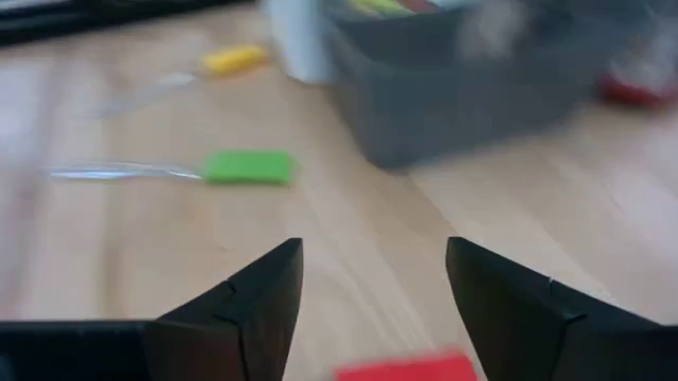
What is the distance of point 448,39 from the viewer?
0.322 meters

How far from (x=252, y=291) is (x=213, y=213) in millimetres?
165

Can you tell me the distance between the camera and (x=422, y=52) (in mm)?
323

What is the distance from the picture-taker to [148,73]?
1.135 feet

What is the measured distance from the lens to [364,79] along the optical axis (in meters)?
0.191

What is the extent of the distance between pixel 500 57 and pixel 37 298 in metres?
0.285

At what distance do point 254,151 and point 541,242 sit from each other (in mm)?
202

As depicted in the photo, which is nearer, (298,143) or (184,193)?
(184,193)

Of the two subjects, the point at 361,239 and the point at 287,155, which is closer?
the point at 361,239

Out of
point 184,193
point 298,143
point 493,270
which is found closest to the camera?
point 493,270

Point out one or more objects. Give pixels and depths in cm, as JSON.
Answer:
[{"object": "yellow spatula", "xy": [235, 58], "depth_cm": 34.7}]

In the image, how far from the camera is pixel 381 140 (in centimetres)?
21.8

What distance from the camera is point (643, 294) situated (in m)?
0.178

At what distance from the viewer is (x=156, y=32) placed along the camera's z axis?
0.413 metres

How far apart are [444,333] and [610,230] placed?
5.03 inches

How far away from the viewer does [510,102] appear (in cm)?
22.0

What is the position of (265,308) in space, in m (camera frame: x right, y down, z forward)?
(-0.015, 0.024, 0.071)

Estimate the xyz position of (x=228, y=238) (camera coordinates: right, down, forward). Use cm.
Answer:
(-6.8, 2.8, 20.8)
